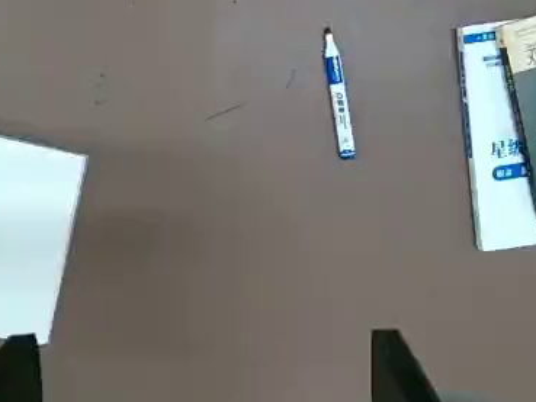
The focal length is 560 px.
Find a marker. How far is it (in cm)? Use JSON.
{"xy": [331, 54], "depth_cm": 57.4}
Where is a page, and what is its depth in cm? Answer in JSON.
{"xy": [5, 206], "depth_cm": 57.7}
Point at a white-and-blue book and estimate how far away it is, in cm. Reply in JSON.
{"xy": [503, 203], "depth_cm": 59.5}
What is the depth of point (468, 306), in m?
0.612
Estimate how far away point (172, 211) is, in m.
0.594
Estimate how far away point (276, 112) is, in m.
0.588
